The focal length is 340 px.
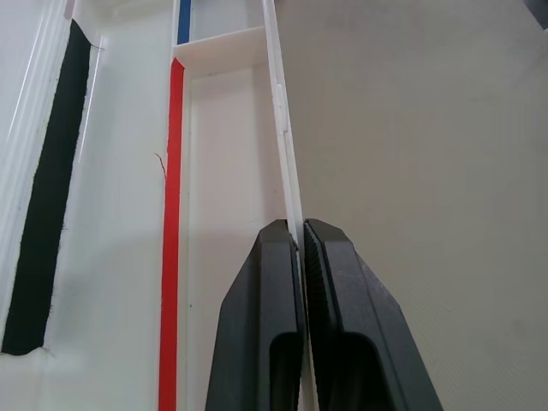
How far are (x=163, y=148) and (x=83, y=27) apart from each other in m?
0.072

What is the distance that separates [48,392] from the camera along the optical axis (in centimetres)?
10.2

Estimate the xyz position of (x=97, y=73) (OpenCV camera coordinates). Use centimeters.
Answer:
(-7.7, -6.0, 14.8)

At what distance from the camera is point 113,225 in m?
0.119

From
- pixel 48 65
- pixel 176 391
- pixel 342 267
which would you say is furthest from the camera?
pixel 48 65

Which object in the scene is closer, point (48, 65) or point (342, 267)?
point (342, 267)

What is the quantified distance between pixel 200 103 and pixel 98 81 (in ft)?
0.161

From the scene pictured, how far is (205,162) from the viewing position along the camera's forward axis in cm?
12.6

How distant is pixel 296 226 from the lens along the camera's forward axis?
89 millimetres

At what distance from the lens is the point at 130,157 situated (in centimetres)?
12.9

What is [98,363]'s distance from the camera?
10.2cm

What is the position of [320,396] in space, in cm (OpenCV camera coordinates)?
(1.0, 3.9, 6.9)

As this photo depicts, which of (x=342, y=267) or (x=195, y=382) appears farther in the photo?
(x=195, y=382)

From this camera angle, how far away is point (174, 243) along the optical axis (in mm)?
113

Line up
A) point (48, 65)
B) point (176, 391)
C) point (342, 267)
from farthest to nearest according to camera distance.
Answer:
point (48, 65), point (176, 391), point (342, 267)

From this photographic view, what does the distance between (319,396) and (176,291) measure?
0.182 feet

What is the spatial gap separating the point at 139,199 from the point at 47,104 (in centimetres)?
5.2

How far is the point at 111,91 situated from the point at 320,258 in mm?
121

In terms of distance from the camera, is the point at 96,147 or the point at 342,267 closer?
the point at 342,267

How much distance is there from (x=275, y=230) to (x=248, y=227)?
2.9cm

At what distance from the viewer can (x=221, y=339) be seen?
0.199 feet

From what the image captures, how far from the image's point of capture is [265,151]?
0.123 meters

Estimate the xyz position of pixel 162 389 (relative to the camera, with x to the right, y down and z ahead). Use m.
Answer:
(-0.031, 0.052, 0.096)
